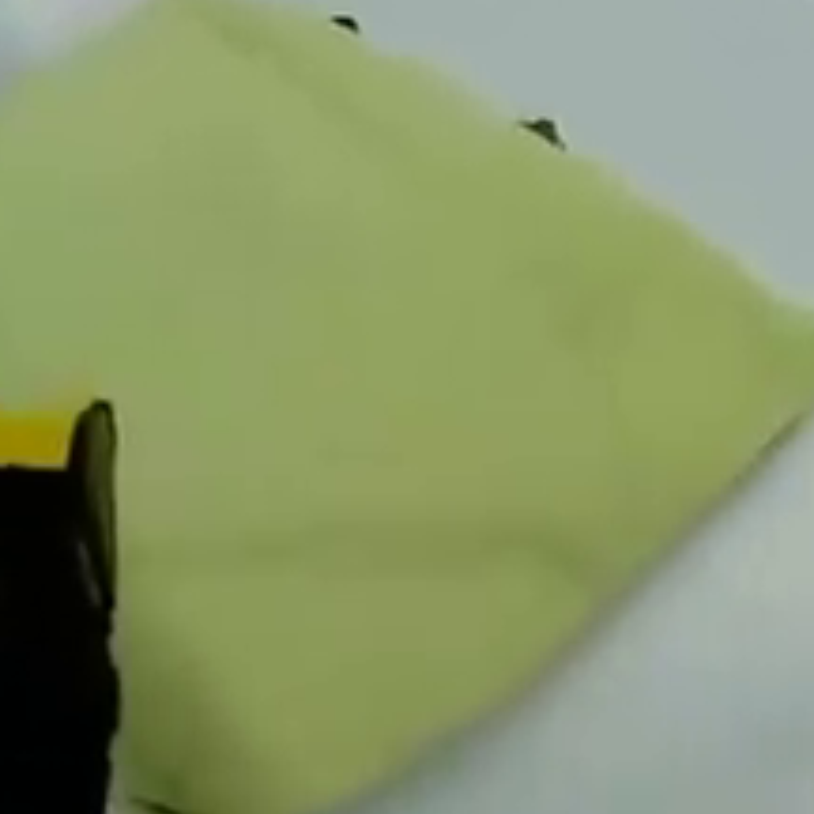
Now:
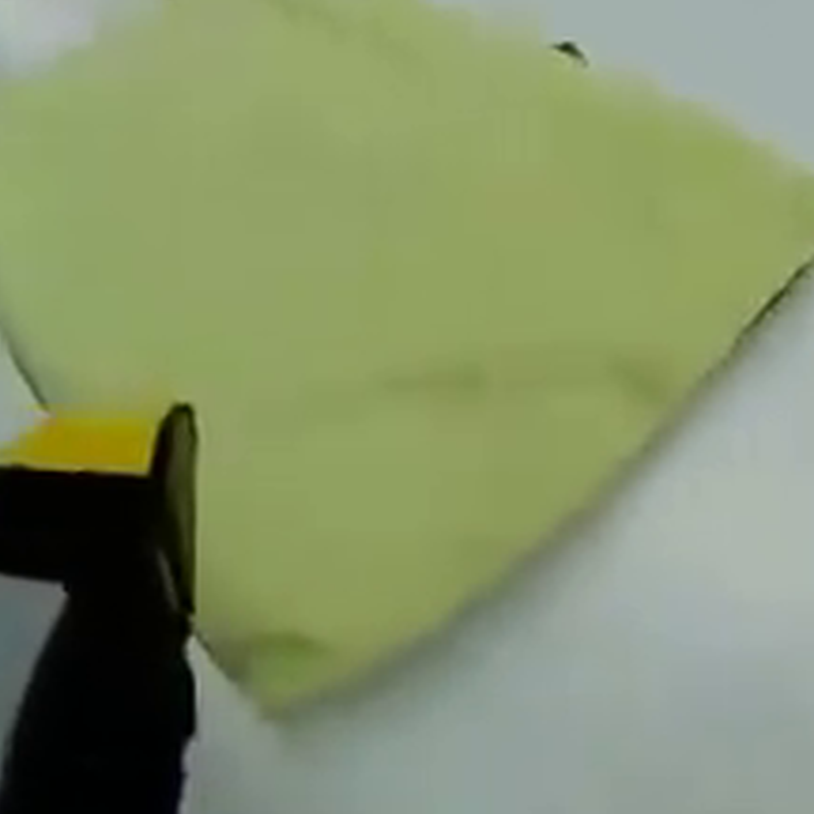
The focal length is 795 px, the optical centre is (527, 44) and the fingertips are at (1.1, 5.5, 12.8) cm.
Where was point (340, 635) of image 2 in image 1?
[248, 805]
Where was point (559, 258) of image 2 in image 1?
[504, 398]
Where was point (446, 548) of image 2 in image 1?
[365, 722]
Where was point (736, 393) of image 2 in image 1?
[696, 559]
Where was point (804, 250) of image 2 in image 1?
[779, 417]
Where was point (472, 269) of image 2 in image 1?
[410, 399]
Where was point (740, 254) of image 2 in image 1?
[707, 407]
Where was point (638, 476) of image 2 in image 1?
[582, 650]
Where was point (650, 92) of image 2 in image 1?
[623, 192]
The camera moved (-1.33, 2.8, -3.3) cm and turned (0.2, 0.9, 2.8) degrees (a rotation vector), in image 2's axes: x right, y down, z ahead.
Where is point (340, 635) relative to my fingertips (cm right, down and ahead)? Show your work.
Same point in image 1: (248, 805)
Lens distortion: too large to triangulate
Estimated depth ≈ 13.0 cm
Right of the camera ≈ -4.0 cm
Down from the camera ≈ 12.5 cm
Offset = (right, down, depth) − fingertips = (-4.0, 12.5, 13.0) − (1.1, 5.5, 12.8) = (-5.1, 7.0, 0.2) cm
Between the fingers? no
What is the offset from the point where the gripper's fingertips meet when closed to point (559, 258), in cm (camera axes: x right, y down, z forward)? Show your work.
Same point in image 1: (504, 398)
Lens distortion: too large to triangulate
Estimated depth ≈ 21.3 cm
Right of the camera ≈ 0.9 cm
Down from the camera ≈ 5.9 cm
Offset = (right, down, depth) − fingertips = (0.9, 5.9, 21.3) − (1.1, 5.5, 12.8) = (-0.2, 0.4, 8.5) cm
Between the fingers? no
